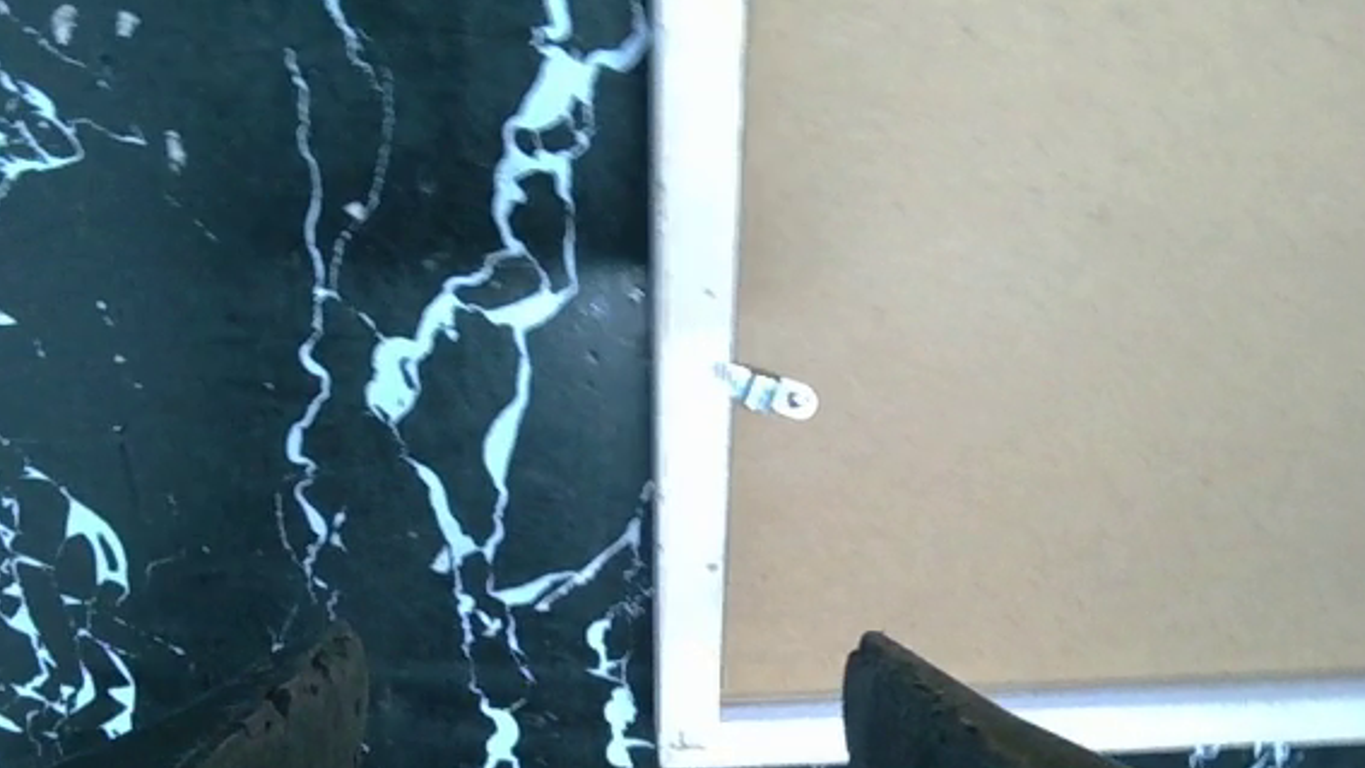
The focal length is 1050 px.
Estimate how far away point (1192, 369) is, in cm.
22.8
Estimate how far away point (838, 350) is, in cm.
22.4
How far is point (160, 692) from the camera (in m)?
0.28
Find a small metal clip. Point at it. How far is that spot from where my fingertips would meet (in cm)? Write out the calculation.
Where the fingertips would meet: at (600, 650), depth ≈ 14.9 cm
Small metal clip: at (766, 393), depth ≈ 22.7 cm
Ahead = object depth - fingertip depth = 22.7 - 14.9 = 7.8 cm
Right of the fingertips ≈ 3.5 cm
Down from the fingertips ≈ -4.6 cm
Straight-line distance = sqrt(ahead^2 + right^2 + down^2) = sqrt(7.8^2 + 3.5^2 + (-4.6)^2) = 9.7 cm
